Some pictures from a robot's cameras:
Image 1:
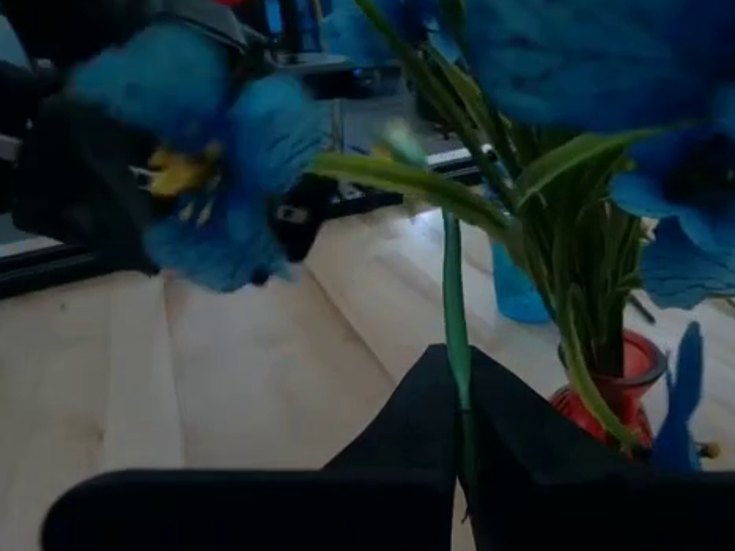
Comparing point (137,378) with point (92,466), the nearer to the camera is point (92,466).
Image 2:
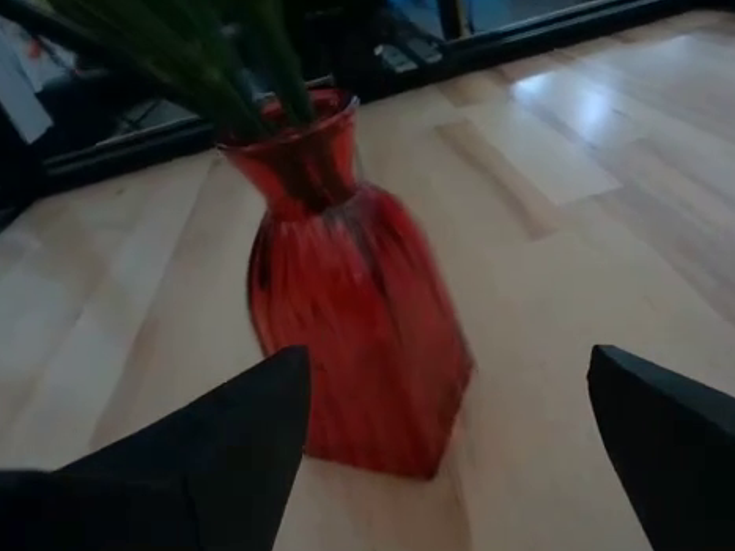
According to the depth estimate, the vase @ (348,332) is 140 millimeters from the camera.
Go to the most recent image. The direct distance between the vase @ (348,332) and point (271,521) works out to 61 millimeters.
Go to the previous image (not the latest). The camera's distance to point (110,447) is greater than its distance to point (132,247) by 139 millimeters.
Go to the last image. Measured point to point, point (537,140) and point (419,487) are 262 millimeters apart.
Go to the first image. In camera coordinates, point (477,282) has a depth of 456 millimeters.
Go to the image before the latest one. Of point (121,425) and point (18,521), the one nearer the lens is point (18,521).
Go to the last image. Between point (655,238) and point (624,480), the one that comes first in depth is point (624,480).
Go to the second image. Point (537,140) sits 341 millimeters from the camera.
